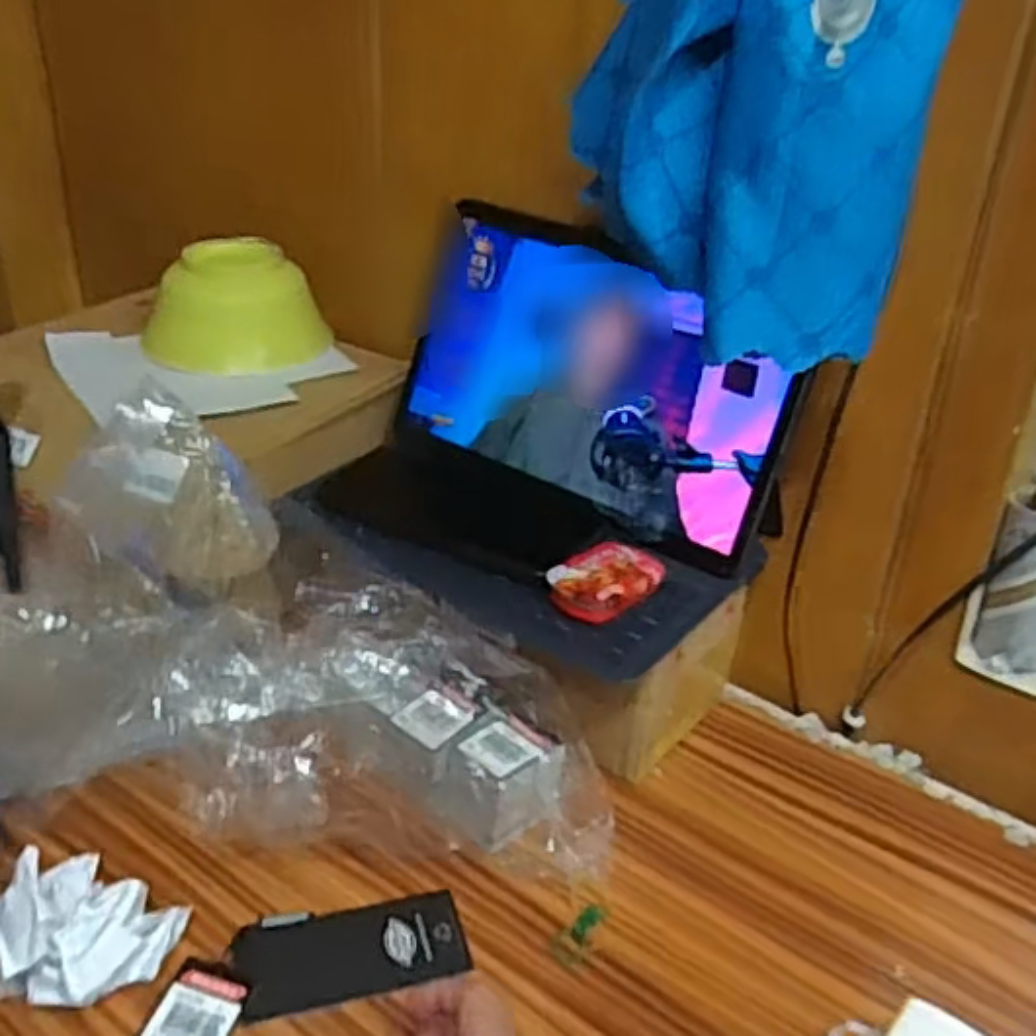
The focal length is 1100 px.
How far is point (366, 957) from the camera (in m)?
0.534
